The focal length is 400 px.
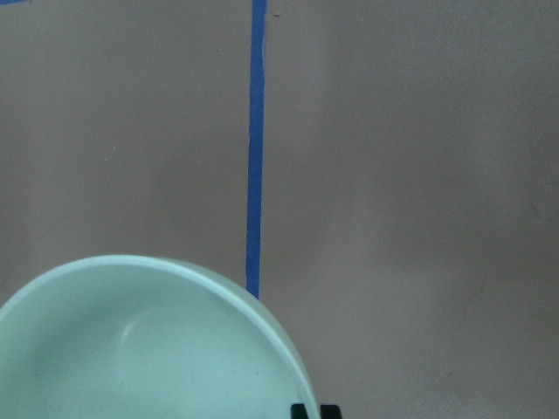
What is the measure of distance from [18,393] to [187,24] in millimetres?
231

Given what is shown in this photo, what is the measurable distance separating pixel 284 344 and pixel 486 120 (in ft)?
0.513

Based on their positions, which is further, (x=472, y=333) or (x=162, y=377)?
(x=472, y=333)

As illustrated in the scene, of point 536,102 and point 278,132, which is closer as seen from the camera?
point 536,102

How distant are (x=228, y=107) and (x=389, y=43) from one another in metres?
0.106

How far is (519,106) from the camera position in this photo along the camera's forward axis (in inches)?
8.17

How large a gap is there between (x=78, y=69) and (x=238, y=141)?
0.145 metres

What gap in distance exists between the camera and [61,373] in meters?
0.188

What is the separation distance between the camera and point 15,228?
34.4cm

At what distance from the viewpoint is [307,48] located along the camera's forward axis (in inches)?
9.53

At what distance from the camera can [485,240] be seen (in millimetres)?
219

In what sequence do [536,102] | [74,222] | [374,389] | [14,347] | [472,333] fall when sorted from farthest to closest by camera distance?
[74,222] > [374,389] > [472,333] > [536,102] > [14,347]

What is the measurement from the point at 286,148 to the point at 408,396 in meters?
0.168

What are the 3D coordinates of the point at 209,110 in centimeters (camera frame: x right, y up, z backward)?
(-4.7, 6.5, -26.9)

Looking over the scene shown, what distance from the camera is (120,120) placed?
29.5 cm

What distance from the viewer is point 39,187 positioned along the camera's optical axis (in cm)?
33.0

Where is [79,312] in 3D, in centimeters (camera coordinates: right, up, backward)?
(-9.2, -4.8, -18.4)

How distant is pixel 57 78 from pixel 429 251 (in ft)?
0.980

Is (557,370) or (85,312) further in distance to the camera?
(557,370)

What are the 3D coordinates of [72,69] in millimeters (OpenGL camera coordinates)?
(-158, 106, -306)

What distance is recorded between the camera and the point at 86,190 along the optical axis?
12.32 inches

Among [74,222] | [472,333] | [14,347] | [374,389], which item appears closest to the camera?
[14,347]

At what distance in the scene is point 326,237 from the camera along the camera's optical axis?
25.0 centimetres
